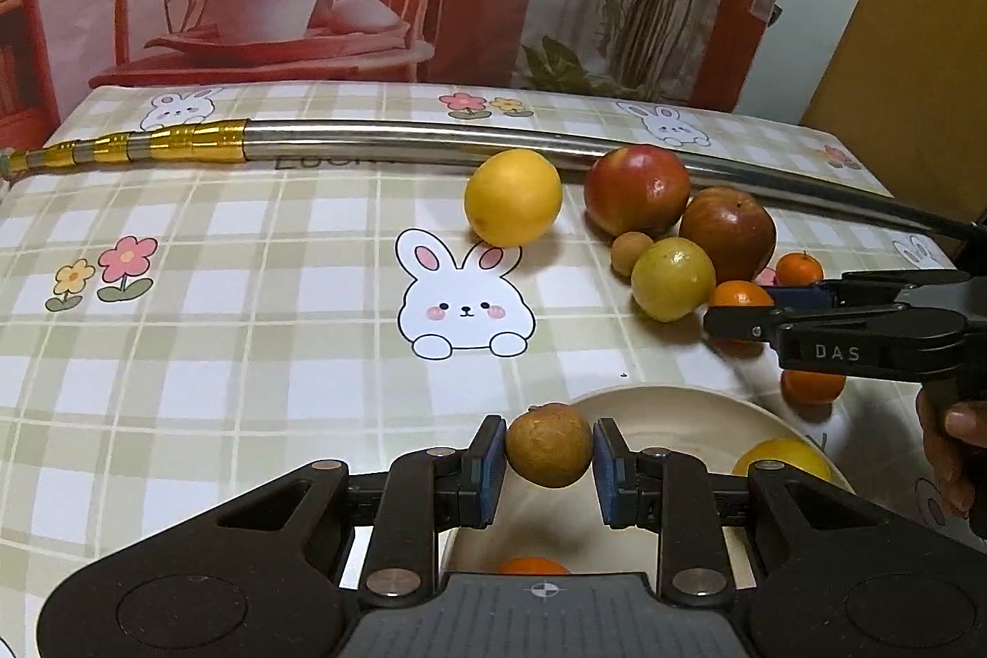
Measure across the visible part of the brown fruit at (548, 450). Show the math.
True size ≈ 2.5 cm
Edge pixels: (548, 403), (548, 488)
Apparent size = 488 - 403 = 85 px
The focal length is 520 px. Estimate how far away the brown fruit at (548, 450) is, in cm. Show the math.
Depth = focal length * true size / apparent size = 520 * 2.5 / 85 = 15.3 cm
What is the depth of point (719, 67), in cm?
72.4
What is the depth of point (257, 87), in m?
0.39
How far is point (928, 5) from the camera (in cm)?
45.0
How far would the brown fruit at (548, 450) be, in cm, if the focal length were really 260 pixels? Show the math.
Depth = focal length * true size / apparent size = 260 * 2.5 / 85 = 7.6 cm
